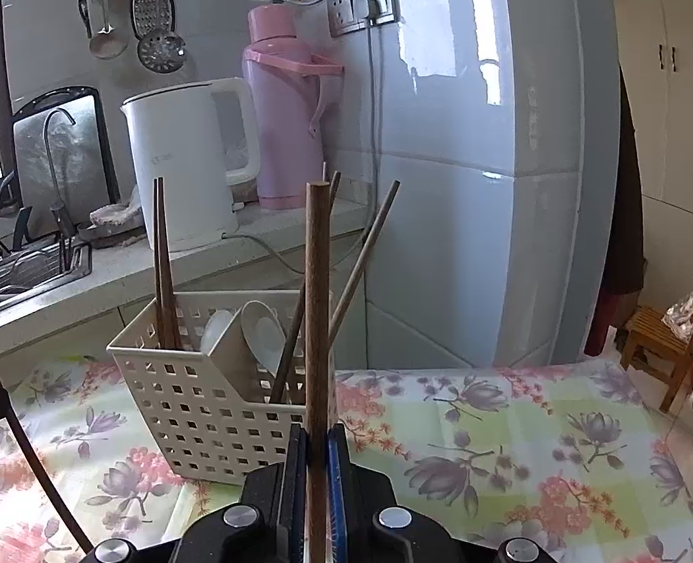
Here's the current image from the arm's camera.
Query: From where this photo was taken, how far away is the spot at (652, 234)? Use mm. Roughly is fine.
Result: 1684
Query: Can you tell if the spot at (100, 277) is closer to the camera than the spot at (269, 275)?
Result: yes
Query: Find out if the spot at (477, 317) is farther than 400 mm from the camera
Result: yes
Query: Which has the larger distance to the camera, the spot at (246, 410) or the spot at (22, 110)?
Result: spot at (22, 110)
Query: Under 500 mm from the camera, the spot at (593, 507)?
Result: yes
